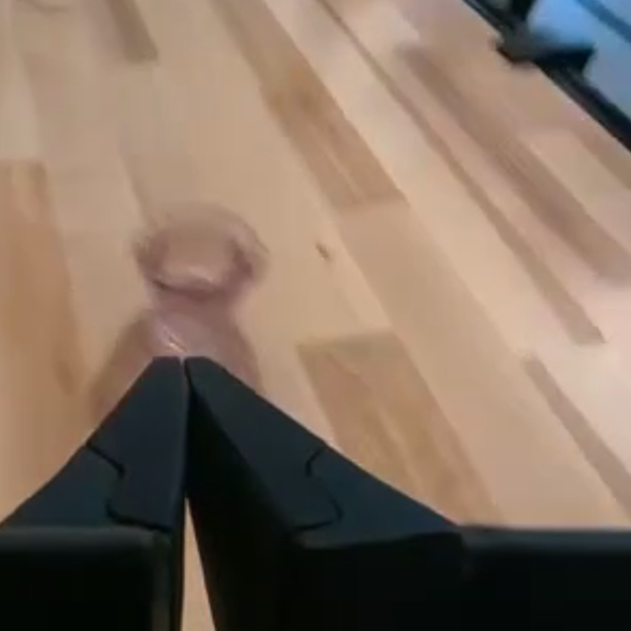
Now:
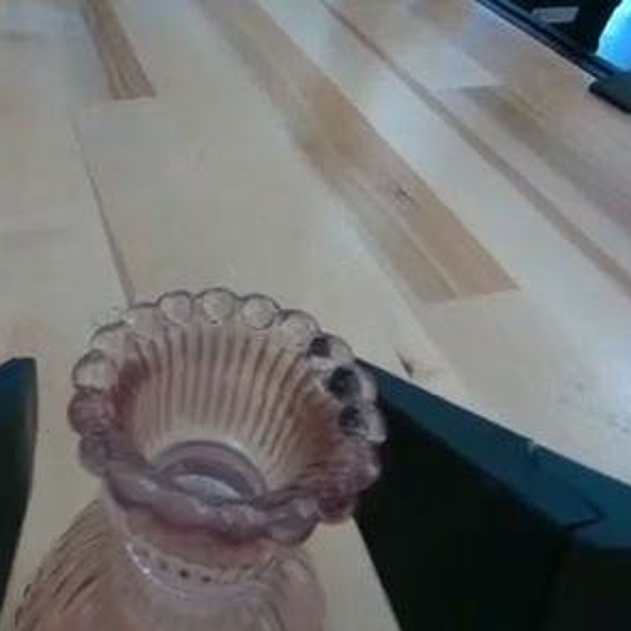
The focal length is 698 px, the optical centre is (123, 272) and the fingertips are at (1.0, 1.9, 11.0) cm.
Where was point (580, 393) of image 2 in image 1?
[432, 275]
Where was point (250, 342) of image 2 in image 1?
[217, 235]
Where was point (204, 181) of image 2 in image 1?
[196, 129]
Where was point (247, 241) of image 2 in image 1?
[225, 173]
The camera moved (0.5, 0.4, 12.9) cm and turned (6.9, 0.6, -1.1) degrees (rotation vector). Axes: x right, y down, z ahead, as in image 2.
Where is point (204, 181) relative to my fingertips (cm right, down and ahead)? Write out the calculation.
In image 1: (196, 129)
Lens distortion: small
With the camera's turn undone = (196, 129) rotated by (-6.9, -0.6, 1.1) degrees = (189, 216)
Parallax in y = 216 - 181 = 35 px
Pixels from centre = 216 - 272 = -56 px
Depth = (focal length * move down - pixels from centre * move ahead) / parallax = (698 * 0.4 - (-56) * 12.9) / 35 = (279.2 - (-722.4)) / 35 = 1001.6 / 35 = 28.6 cm
Right of the camera = (x - centre x) * depth / focal length = (204 - 123) * 28.6 / 698 = 3.3 cm
Down from the camera = (y - centre y) * depth / focal length = (181 - 272) * 28.6 / 698 = -3.7 cm
Offset = (right, down, depth) - fingertips = (3.3, -3.7, 28.6) - (1.0, 1.9, 11.0) = (2.3, -5.6, 17.6) cm
Between the fingers? no
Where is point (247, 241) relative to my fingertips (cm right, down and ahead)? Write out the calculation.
In image 1: (225, 173)
Lens distortion: small, but there's too little parallax to triangulate reliably
Depth: about 26.3 cm
Right of the camera = (x - centre x) * depth / focal length = (247 - 123) * 26.3 / 698 = 4.7 cm
Down from the camera = (y - centre y) * depth / focal length = (241 - 272) * 26.3 / 698 = -1.2 cm
Offset = (right, down, depth) - fingertips = (4.7, -1.2, 26.3) - (1.0, 1.9, 11.0) = (3.7, -3.1, 15.3) cm
Between the fingers? no
